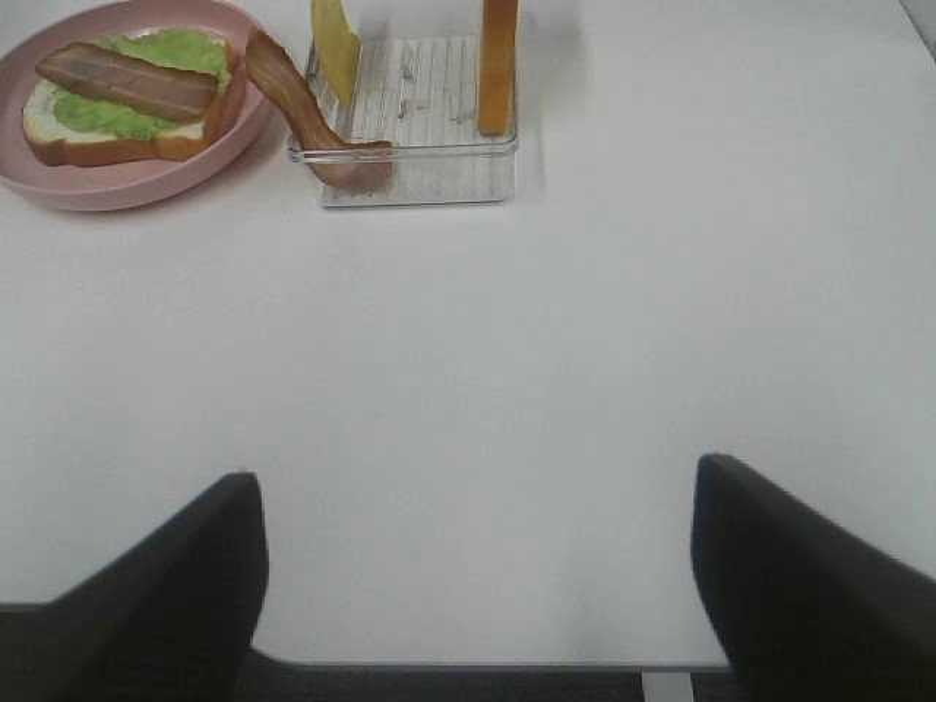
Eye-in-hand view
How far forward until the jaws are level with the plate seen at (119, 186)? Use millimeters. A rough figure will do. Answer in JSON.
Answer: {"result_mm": 335}
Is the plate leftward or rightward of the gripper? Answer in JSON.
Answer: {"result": "left"}
